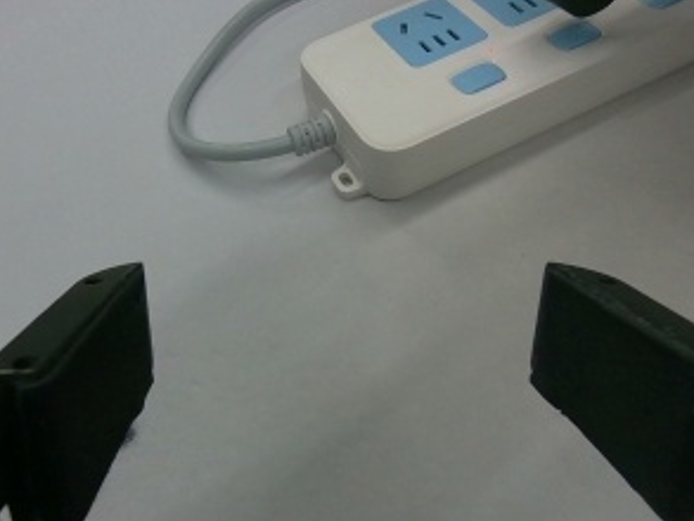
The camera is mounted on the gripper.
**Measure how far the spot at (498, 415) and the spot at (240, 391) are from each other. [m] Answer in a sentence.**
Measured point to point, the spot at (498, 415) and the spot at (240, 391) are 0.077 meters apart.

**How far away does the spot at (351, 178) sit from the point where this was shot, in m? Answer in a sentence.**
The camera sees the spot at (351, 178) at a depth of 0.197 meters.

**Estimate the distance from the camera to the spot at (176, 432). [m] Answer in a sentence.**
Along the camera's viewing axis, the spot at (176, 432) is 0.154 meters out.

**How far is the spot at (240, 391) from me, looking through this camera, in m? Answer in a sentence.**
The distance between the lens and the spot at (240, 391) is 0.160 meters.

**Please compare the spot at (242, 344) and the spot at (74, 112) and say which is nearer to the camera. Answer in a sentence.**
Between the spot at (242, 344) and the spot at (74, 112), the lens is nearest to the spot at (242, 344).

